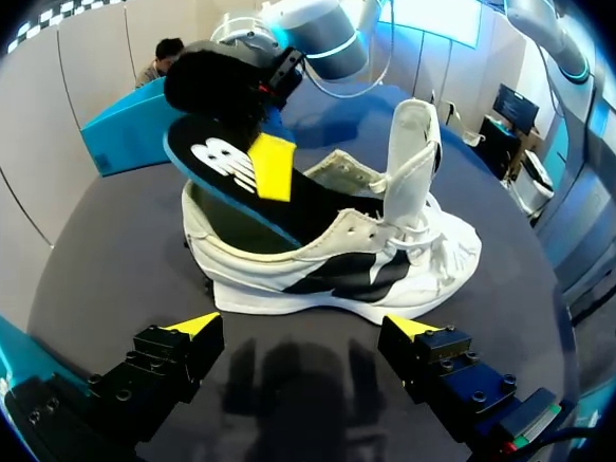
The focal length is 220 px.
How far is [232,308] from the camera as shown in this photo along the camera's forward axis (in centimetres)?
18.5

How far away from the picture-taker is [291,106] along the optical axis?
1.785 ft

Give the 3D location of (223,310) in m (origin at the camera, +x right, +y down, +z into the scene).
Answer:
(-0.081, 0.077, 0.196)

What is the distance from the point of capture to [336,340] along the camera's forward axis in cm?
18.2

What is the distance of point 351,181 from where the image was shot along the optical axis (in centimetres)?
17.2

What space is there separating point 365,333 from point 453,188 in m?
0.307

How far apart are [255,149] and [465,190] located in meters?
0.380

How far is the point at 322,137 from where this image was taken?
1.370ft

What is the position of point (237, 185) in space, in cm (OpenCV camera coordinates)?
(-4.0, -2.6, 12.1)

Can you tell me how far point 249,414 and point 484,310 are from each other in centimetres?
27.1

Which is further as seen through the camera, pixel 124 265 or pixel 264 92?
pixel 124 265

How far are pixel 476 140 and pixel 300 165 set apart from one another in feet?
6.529

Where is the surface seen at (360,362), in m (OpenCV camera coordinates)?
(0.047, 0.115, 0.169)

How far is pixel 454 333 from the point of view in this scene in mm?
67

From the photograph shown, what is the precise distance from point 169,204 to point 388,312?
0.321m

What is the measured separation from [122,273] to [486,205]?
58.3cm

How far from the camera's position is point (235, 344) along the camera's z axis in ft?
0.577

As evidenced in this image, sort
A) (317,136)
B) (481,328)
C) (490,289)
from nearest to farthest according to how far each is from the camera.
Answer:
(481,328)
(490,289)
(317,136)

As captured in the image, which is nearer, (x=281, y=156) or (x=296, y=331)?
(x=281, y=156)

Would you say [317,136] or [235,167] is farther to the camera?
[317,136]

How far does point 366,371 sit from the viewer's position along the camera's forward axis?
16.3 cm

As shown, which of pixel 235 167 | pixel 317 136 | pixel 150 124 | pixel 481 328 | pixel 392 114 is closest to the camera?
pixel 235 167

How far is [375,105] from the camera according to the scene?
1.938 feet
